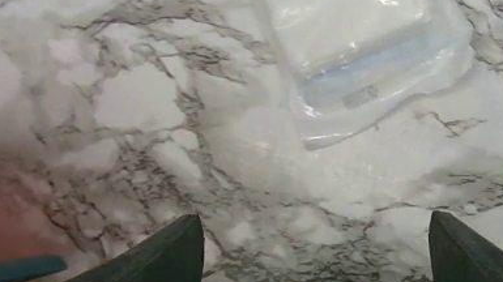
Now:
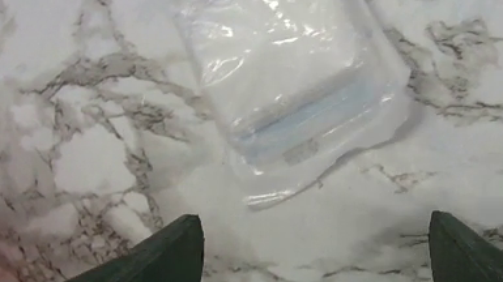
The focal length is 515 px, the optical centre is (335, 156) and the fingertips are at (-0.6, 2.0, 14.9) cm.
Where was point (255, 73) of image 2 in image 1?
[326, 20]
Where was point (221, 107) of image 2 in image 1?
[290, 49]
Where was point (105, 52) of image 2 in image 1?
out of view
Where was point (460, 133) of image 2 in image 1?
out of view
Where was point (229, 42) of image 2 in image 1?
out of view
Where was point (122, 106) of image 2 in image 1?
[175, 46]
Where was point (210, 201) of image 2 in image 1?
[265, 140]
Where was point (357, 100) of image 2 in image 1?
[418, 53]
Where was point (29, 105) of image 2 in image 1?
[70, 40]
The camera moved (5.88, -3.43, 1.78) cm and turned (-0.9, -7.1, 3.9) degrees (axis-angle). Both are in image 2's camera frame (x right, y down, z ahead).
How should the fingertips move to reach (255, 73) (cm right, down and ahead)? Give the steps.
Same point in image 1: (326, 20)
Lens distortion: small
Without the rotation = (326, 20) rotated by (0.9, 7.1, -3.9) degrees = (380, 9)
Parallax in x = 380 - 255 = 125 px
Pixels from centre = 380 - 335 = 45 px
Depth = (focal length × move right - pixels from centre × move ahead) / parallax = (515 × 5.88 - 45 × 1.78) / 125 = (3028.2 - 80.1) / 125 = 2948.1 / 125 = 23.6 cm
Right of the camera = (x - centre x) × depth / focal length = (255 - 335) × 23.6 / 515 = -3.7 cm
Down from the camera = (y - centre y) × depth / focal length = (73 - 156) × 23.6 / 515 = -3.8 cm
From the fingertips = (right, down, depth) - fingertips = (-3.7, -3.8, 23.6) - (-0.6, 2.0, 14.9) = (-3.1, -5.8, 8.7) cm
Would closing now pinch that exact spot? no
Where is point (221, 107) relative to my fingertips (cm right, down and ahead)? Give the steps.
Same point in image 1: (290, 49)
Lens distortion: small
Without the rotation = (290, 49) rotated by (0.9, 7.1, -3.9) degrees = (346, 42)
Parallax in x = 346 - 221 = 125 px
Pixels from centre = 346 - 335 = 11 px
Depth = (focal length × move right - pixels from centre × move ahead) / parallax = (515 × 5.88 - 11 × 1.78) / 125 = (3028.2 - 19.58) / 125 = 3008.62 / 125 = 24.1 cm
Right of the camera = (x - centre x) × depth / focal length = (221 - 335) × 24.1 / 515 = -5.3 cm
Down from the camera = (y - centre y) × depth / focal length = (107 - 156) × 24.1 / 515 = -2.3 cm
From the fingertips = (right, down, depth) - fingertips = (-5.3, -2.3, 24.1) - (-0.6, 2.0, 14.9) = (-4.7, -4.3, 9.2) cm
Would closing now pinch that exact spot? no
